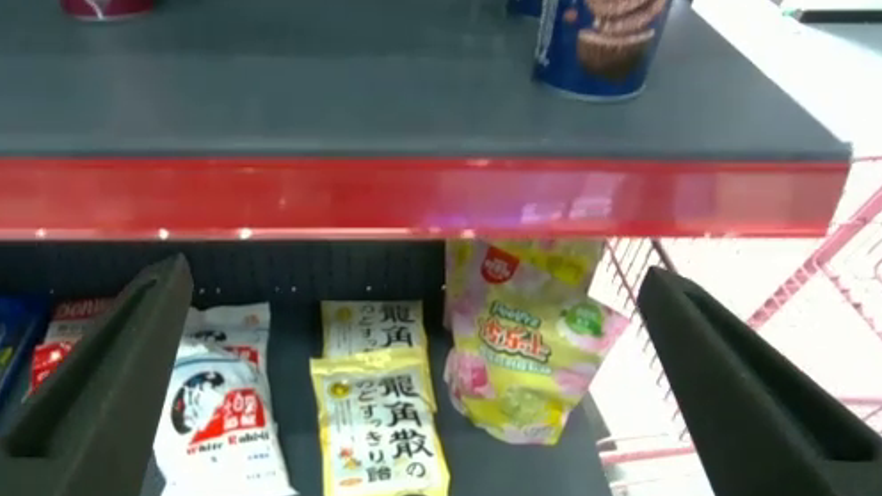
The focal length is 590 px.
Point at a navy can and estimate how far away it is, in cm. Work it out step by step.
Location: (603, 16)
Edge pixels: (541, 26), (659, 43)
Apparent span = √((659 - 541)² + (43 - 26)²) = 119 px
Physical span ≈ 6.3 cm
Distance from the camera = focal length × physical span / apparent span = 590 × 6.3 / 119 = 31.2 cm
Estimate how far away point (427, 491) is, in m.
0.582
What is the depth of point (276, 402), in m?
0.663
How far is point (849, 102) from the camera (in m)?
2.319
